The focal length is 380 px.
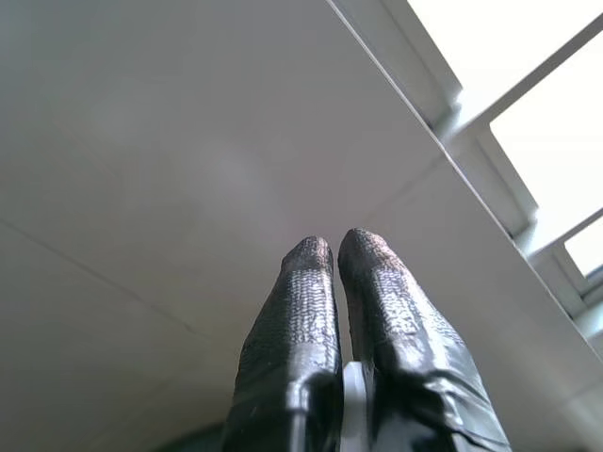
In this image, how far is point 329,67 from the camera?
9.19 inches

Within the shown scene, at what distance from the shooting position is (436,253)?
322 mm

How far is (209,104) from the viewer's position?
0.782ft

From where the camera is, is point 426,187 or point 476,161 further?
point 476,161

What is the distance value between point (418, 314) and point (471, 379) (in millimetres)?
13

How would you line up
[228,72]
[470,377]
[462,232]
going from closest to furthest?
[470,377]
[228,72]
[462,232]

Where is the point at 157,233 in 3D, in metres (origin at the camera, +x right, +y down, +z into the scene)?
(-0.111, 0.009, 0.293)

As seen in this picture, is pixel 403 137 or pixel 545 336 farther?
pixel 545 336

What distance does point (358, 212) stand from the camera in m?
0.293

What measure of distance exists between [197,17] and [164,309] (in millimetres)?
239

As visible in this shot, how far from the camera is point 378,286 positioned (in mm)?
69

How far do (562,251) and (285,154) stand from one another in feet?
1.247

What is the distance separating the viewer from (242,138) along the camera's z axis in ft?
0.830

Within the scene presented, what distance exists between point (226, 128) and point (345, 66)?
8.4cm

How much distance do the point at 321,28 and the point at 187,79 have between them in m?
0.085

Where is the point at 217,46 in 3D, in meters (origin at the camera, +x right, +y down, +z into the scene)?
(-0.049, -0.102, 0.221)

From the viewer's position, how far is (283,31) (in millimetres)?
220

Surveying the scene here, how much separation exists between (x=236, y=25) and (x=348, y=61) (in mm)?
69

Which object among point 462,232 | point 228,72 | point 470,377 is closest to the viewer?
point 470,377

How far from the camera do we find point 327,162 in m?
0.268

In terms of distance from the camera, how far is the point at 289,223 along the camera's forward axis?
294mm

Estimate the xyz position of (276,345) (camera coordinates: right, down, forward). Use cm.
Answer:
(-0.4, 2.0, 6.2)

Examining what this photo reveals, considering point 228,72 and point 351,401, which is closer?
point 351,401
